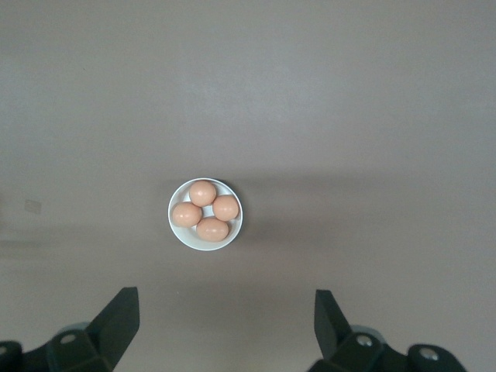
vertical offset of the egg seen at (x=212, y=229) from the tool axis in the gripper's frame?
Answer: It's 4.3 cm down.
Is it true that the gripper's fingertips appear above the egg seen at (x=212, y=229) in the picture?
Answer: No.
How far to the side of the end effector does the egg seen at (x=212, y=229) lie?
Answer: From here, 4.6 cm to the left.
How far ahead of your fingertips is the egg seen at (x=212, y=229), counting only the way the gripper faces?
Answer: Around 31.2 cm forward.
